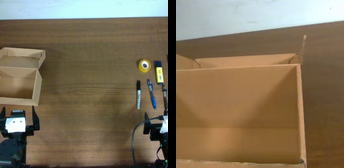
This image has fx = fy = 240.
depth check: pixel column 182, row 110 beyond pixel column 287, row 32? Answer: No
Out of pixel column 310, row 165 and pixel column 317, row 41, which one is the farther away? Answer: Pixel column 317, row 41
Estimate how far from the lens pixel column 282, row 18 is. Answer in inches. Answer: 24.0 inches
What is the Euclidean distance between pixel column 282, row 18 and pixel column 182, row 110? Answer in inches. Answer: 14.8 inches
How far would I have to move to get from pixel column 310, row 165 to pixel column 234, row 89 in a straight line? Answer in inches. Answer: 5.1 inches
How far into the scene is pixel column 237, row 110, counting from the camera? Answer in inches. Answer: 13.0 inches
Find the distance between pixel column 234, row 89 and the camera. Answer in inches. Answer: 12.2 inches
